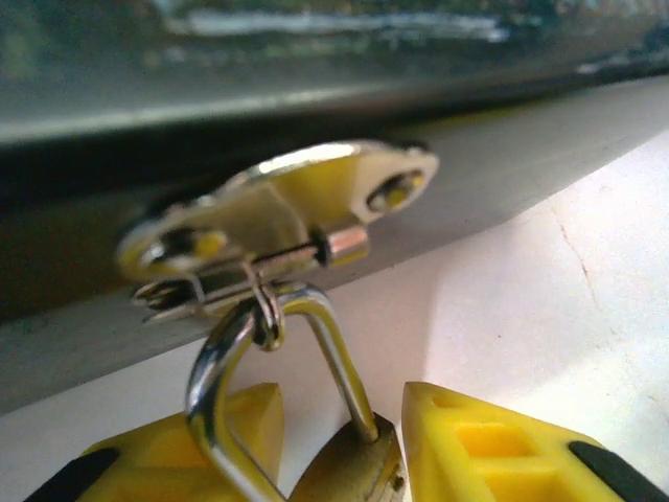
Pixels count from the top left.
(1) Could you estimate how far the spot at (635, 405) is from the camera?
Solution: 13.8 cm
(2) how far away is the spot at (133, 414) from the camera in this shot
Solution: 8.7 cm
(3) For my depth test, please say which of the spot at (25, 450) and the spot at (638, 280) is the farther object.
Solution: the spot at (638, 280)
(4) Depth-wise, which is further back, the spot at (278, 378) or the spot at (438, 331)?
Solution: the spot at (438, 331)
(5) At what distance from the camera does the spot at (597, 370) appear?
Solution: 13.7 cm
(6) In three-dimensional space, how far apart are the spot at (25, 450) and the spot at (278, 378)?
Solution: 5.1 cm
